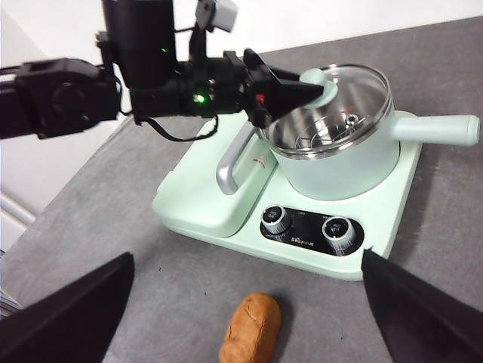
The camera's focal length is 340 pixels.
What two moves in the plane at right angles to the fingers would put the TCP in line with the potato at 250,329 in cm? Use signs: + is left and up.
(+0, -22)
Suppose you drive the end effector forward by 10 cm. Would you still come up short of the potato at 250,329?
Yes
